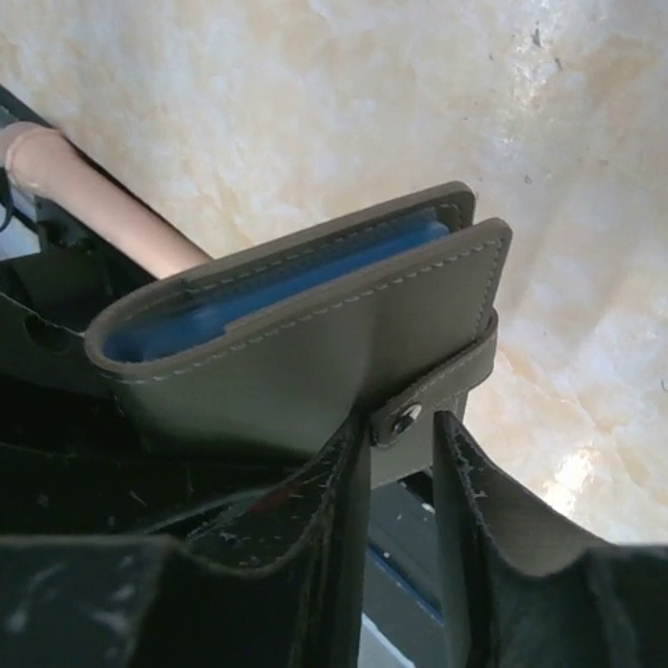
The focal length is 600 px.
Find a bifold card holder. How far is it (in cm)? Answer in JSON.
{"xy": [330, 326], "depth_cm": 10.7}
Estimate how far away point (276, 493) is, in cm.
9.3
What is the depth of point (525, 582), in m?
0.041
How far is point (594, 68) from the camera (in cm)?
18.9
